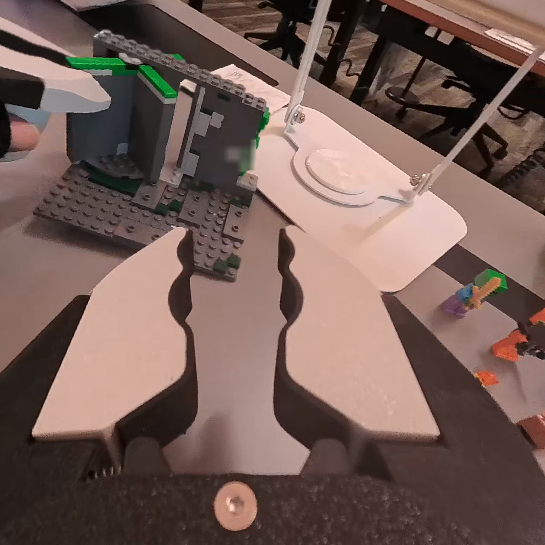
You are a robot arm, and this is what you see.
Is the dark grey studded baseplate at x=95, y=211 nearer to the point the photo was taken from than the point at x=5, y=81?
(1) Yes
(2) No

2

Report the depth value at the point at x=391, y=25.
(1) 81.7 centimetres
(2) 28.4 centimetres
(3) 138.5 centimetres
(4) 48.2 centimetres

3

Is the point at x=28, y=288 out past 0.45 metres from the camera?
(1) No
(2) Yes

1

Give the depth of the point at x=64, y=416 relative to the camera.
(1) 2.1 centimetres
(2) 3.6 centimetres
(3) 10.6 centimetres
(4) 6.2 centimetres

4

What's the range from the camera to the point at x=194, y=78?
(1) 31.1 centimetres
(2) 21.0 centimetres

2

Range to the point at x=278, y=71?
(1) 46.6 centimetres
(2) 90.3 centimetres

1

